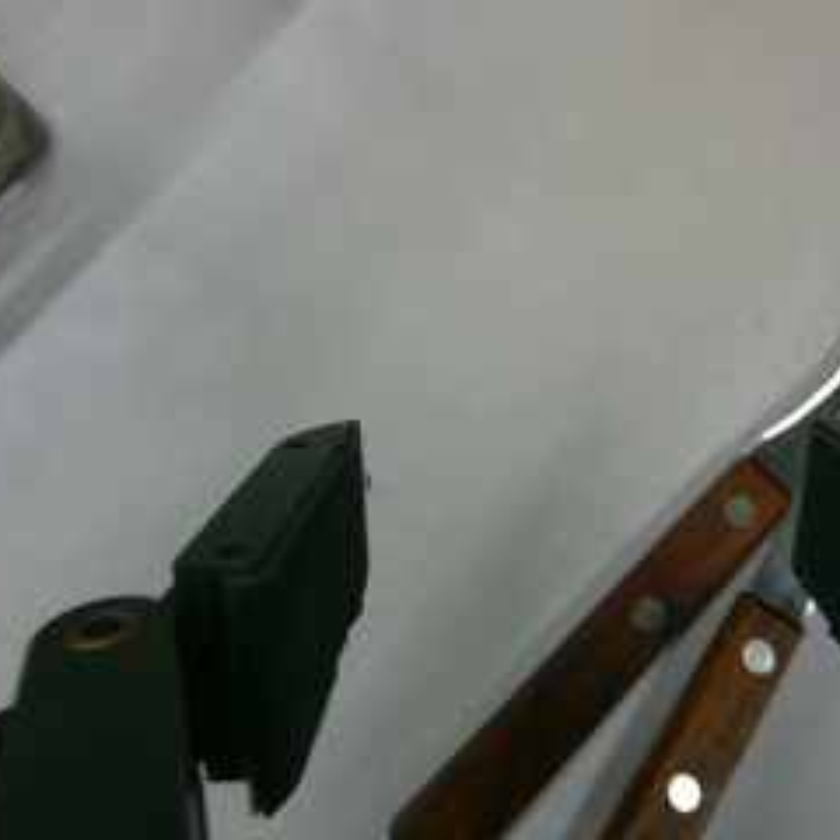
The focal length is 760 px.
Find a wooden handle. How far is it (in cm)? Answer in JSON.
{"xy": [526, 740], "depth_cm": 14.1}
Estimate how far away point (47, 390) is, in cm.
15.9
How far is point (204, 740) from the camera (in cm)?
6.7
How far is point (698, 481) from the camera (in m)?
0.16
